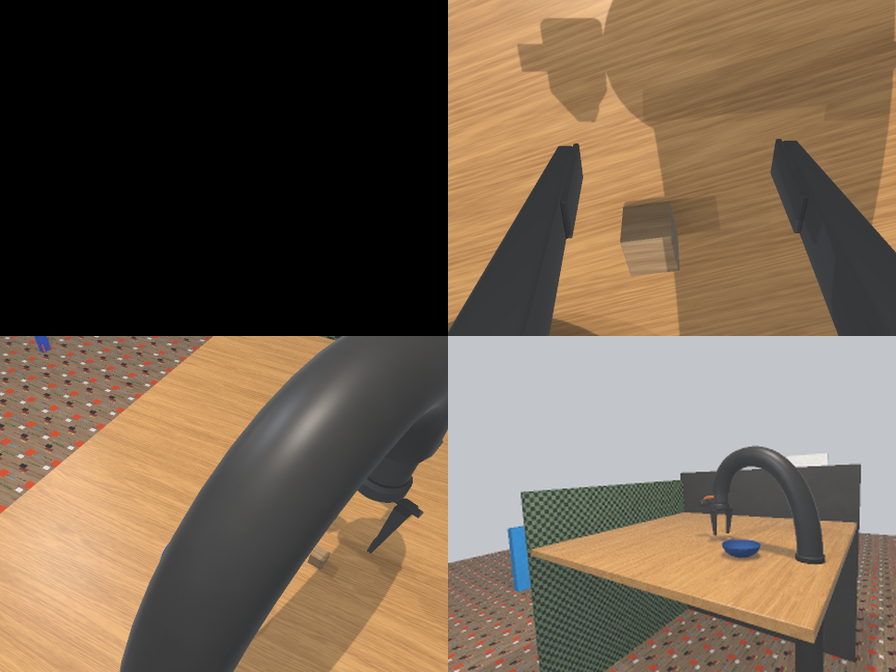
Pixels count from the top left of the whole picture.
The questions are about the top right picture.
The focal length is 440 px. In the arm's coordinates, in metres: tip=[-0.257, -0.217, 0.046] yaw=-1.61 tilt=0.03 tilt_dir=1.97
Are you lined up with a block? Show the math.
Block: pixel (650, 239)
Spot straight below the gripper: (674, 115)
Offset right in the picture ~ -0.010 m
Offset up in the picture ~ -0.048 m
Picture right, in the arm's axes = (cos(yaw), sin(yaw)) = (cos(-1.61), sin(-1.61)) = (-0.039, -0.999)
Picture up, in the arm's axes = (-sin(yaw), cos(yaw)) = (0.999, -0.039)
Move = offset right * picture right + offset up * picture up = -0.010 * (-0.039, -0.999) + (-0.048) * (0.999, -0.039) = (-0.048, 0.012) m
Target = tip + move = (-0.257, -0.217) + (-0.048, 0.012) = (-0.305, -0.205) m
Distance to move = sqrt((-0.048)**2 + 0.012**2) = 0.049 m
Lined up (within 0.02 m)? 0.049 >= 0.02, so no
